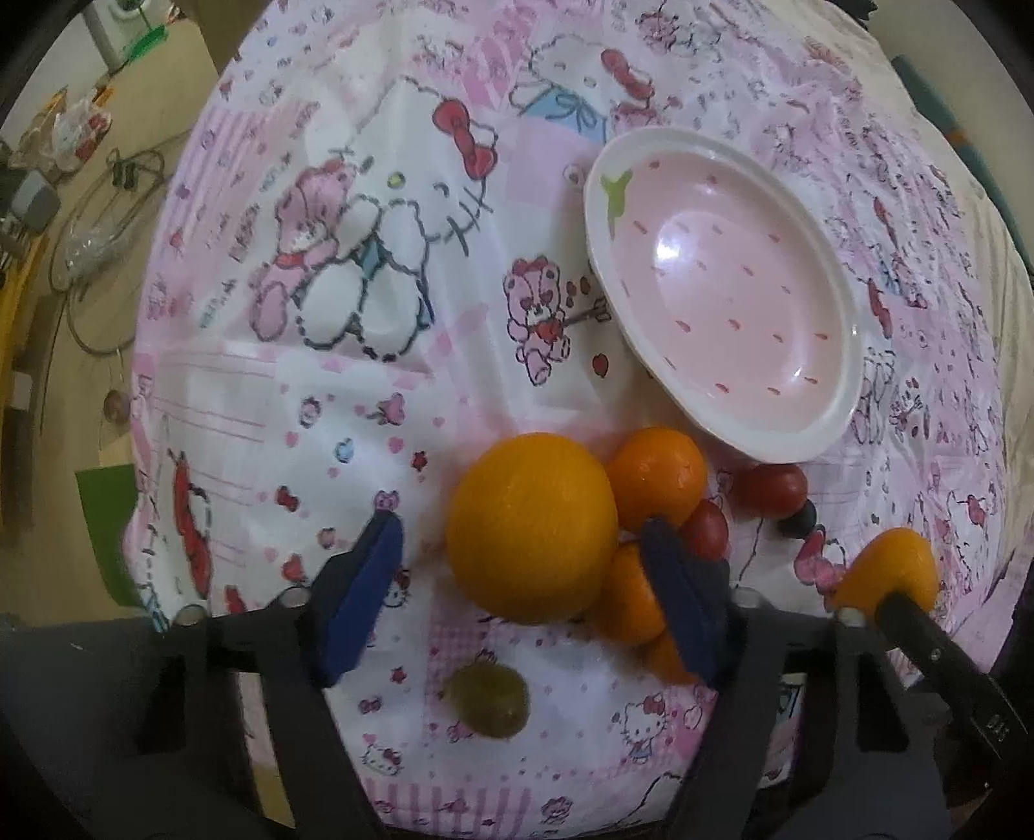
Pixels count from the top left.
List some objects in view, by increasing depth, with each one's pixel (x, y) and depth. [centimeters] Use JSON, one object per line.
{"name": "green round fruit", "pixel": [492, 699], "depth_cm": 11.1}
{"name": "dark blueberry", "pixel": [799, 525], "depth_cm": 16.8}
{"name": "pink oval plate", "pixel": [718, 279], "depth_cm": 19.5}

